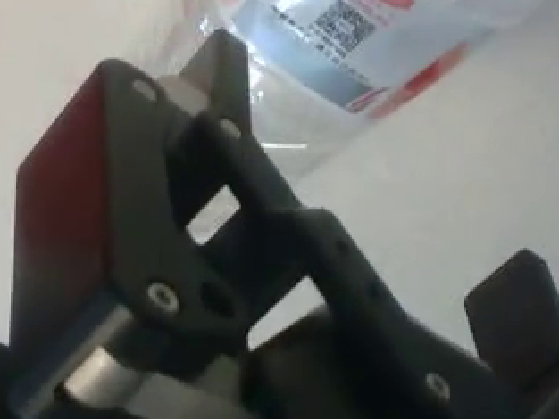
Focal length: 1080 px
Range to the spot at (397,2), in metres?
0.244 metres
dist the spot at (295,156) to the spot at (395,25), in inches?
2.6 inches
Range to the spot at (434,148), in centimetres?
37.3 centimetres
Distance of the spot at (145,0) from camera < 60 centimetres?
yes
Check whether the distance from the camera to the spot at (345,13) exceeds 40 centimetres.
no
